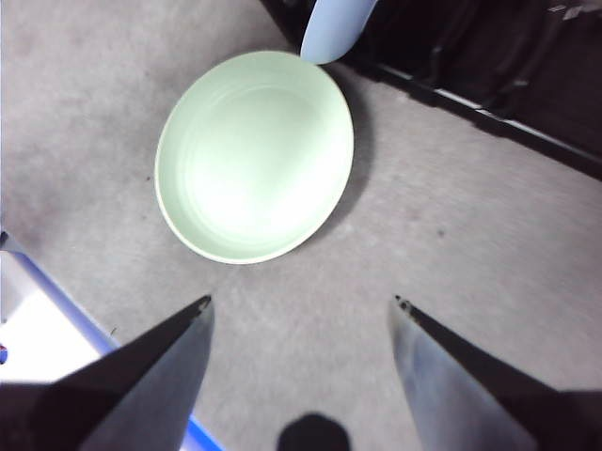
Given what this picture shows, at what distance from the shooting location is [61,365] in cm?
44.3

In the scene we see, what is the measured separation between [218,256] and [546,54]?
31.2 cm

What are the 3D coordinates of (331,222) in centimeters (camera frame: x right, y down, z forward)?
(2.0, -0.2, 37.2)

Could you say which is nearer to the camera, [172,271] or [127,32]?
[172,271]

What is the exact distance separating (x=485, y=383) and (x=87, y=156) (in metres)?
0.501

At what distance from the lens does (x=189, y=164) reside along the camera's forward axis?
1.399 ft

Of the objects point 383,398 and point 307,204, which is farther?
point 307,204

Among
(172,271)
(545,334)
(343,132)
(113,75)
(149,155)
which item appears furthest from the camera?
(113,75)

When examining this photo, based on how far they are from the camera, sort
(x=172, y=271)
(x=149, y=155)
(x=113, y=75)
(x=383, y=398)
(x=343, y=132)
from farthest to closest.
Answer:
(x=113, y=75), (x=149, y=155), (x=172, y=271), (x=343, y=132), (x=383, y=398)

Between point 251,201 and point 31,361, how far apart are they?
30.2 cm

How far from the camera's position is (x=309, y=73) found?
38.4 cm

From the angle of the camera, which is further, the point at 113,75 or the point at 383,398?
the point at 113,75

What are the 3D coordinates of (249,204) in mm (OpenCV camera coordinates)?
(-56, -19, 401)

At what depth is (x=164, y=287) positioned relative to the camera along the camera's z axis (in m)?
0.418

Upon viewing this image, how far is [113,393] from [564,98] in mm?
355

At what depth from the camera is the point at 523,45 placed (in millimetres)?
329

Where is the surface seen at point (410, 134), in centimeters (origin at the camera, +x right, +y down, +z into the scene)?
(8.7, -7.6, 36.3)

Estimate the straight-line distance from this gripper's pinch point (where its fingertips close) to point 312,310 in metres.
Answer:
0.234

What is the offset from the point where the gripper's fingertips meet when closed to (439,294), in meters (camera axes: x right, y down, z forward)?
(0.102, 0.029, 0.196)

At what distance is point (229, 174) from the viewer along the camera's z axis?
414mm

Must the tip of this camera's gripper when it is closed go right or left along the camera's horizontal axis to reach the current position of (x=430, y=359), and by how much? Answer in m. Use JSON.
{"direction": "right", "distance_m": 0.029}

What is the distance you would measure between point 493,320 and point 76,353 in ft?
1.316

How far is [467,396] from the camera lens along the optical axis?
8.6 centimetres

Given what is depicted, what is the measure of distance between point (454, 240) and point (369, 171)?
0.092 meters

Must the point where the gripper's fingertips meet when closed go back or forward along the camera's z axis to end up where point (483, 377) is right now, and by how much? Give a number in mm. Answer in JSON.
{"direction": "back", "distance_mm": 48}

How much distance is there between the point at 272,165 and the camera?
400 millimetres

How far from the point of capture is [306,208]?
380mm
